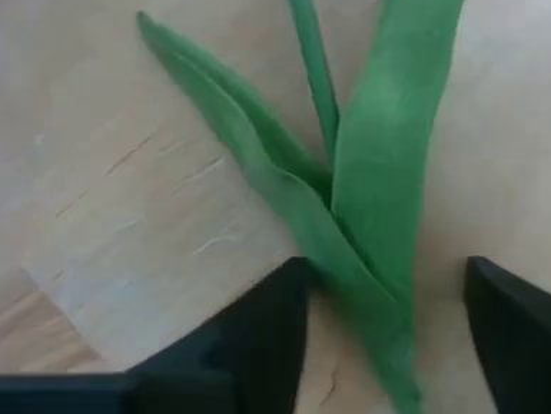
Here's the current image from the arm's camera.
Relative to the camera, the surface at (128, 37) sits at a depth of 4.9 inches.
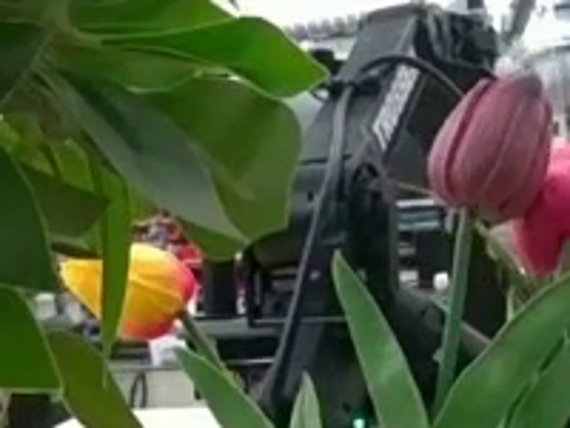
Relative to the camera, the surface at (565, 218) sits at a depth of 11.6 inches.
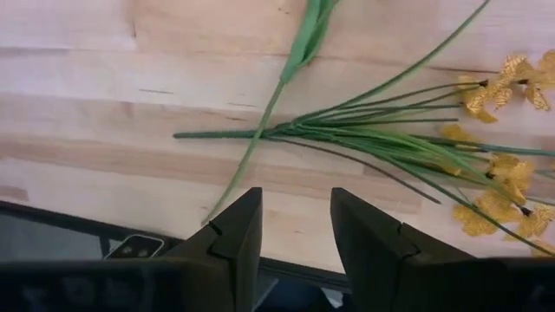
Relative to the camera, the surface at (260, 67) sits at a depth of 8.8 inches.
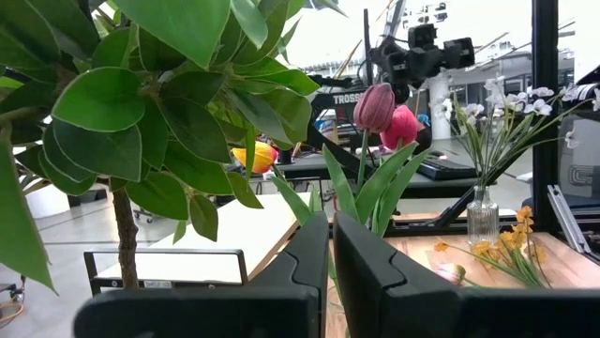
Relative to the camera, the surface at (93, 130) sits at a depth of 2.9 inches.
